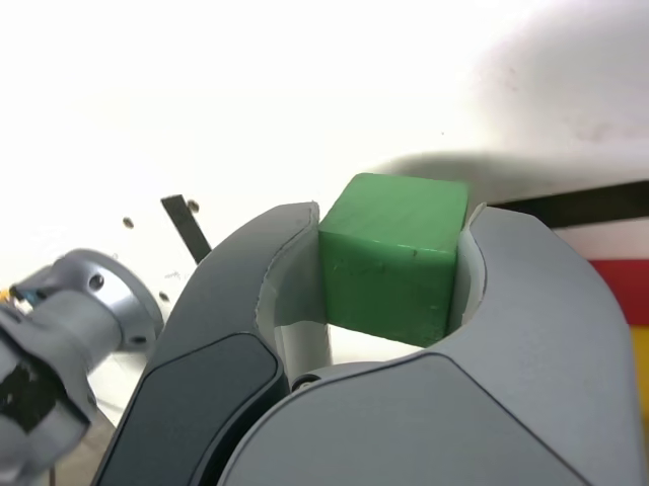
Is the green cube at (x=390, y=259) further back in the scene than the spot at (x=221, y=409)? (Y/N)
Y.
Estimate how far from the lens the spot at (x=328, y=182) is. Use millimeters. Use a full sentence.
In this image, the depth of the spot at (x=328, y=182) is roughly 210 millimeters.
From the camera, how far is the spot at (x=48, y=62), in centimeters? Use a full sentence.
The range from the camera to the spot at (x=48, y=62) is 23.0 centimeters.
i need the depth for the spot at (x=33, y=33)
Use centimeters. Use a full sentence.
Along the camera's viewing axis, the spot at (x=33, y=33) is 22.2 centimeters out.
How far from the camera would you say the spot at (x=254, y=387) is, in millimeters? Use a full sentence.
The spot at (x=254, y=387) has a depth from the camera of 66 millimeters.
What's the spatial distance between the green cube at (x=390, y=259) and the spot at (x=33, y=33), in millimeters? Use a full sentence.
The real-world distance between the green cube at (x=390, y=259) and the spot at (x=33, y=33) is approximately 248 millimeters.
